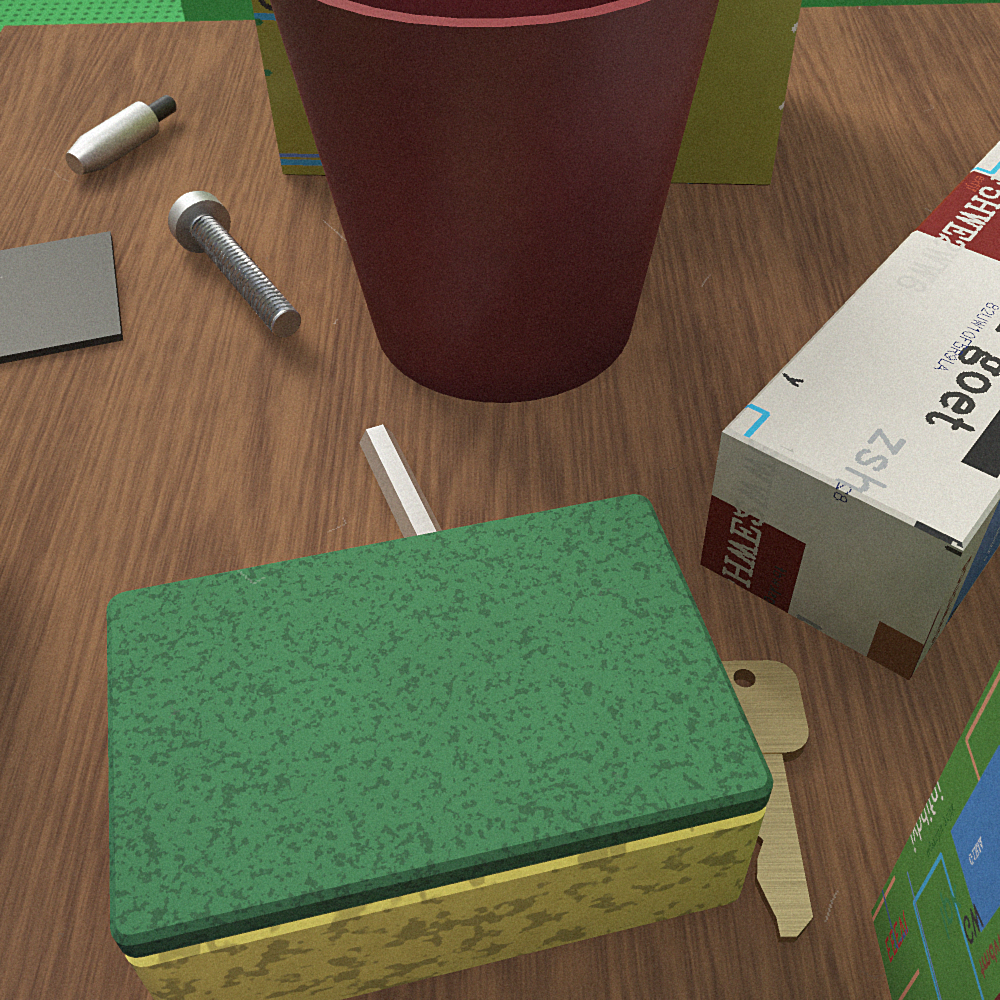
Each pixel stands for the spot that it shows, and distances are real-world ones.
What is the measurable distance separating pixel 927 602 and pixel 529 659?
0.073 meters

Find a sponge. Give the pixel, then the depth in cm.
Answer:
(420, 758), 16.4 cm

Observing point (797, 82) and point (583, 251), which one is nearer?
point (583, 251)

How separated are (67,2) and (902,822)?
8.191 feet

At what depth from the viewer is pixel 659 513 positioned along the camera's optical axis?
0.801 feet

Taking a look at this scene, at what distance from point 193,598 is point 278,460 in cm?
7.7

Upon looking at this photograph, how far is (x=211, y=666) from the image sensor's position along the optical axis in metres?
0.175

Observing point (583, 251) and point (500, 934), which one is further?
point (583, 251)

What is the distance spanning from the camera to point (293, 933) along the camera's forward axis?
156mm

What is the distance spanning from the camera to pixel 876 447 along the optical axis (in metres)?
0.202

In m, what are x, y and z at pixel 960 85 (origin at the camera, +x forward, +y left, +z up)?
(0.361, -0.142, 0.128)

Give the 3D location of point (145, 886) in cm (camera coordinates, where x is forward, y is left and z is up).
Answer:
(15.2, 4.6, -5.0)

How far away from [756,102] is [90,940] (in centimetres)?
25.1

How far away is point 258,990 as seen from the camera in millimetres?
167

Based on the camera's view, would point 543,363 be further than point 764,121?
No

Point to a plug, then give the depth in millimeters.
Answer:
(118, 135), 336 millimeters

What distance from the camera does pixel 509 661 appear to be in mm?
175

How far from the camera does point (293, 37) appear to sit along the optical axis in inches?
8.36

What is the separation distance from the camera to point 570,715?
0.168 meters
